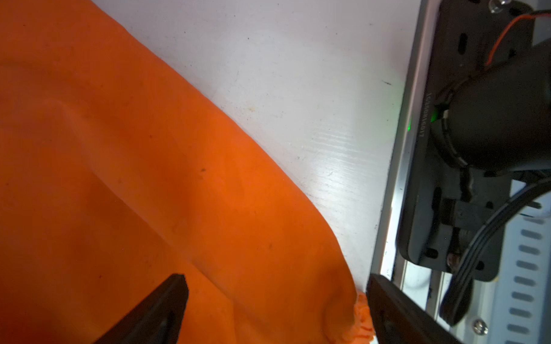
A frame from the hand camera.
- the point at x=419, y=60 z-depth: 157 millimeters
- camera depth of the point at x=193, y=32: 147 millimeters
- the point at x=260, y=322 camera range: 135 millimeters
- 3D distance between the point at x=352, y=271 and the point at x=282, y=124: 111 millimeters
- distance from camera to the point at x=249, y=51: 149 millimeters
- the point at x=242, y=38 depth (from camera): 149 millimeters
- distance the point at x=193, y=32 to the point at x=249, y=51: 42 millimeters
